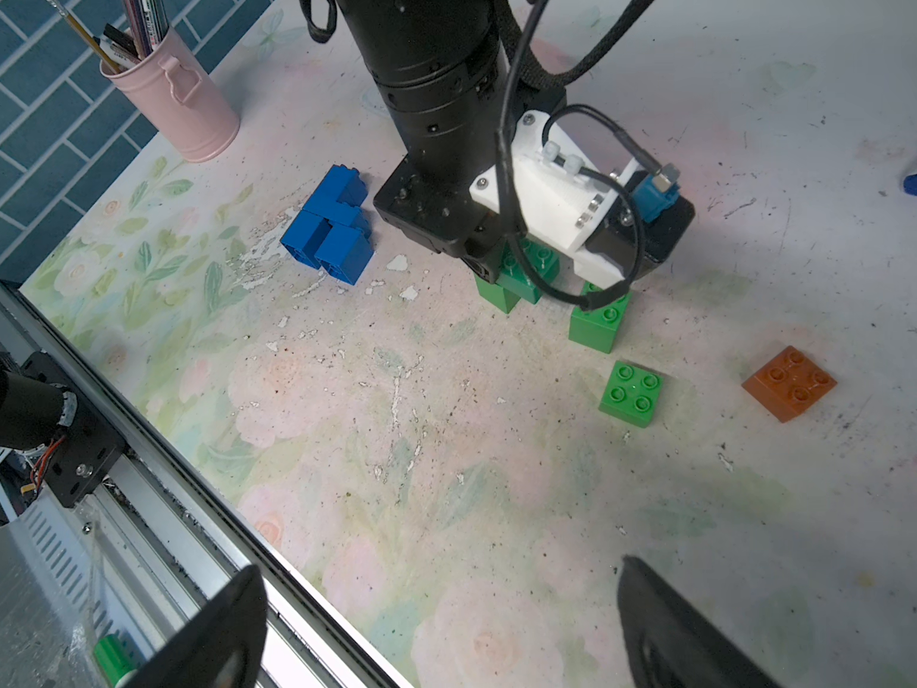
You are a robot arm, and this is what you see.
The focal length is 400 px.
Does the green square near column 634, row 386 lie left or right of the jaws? right
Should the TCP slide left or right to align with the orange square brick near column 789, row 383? right
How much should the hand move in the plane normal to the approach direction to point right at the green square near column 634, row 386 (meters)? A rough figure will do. 0.14 right, 0.06 down
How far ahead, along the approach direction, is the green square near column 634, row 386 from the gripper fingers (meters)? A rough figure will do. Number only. 0.17
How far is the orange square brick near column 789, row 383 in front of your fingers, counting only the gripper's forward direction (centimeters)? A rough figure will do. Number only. 15
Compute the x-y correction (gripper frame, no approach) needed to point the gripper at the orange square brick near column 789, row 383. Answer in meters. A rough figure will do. 0.22 right, 0.04 down
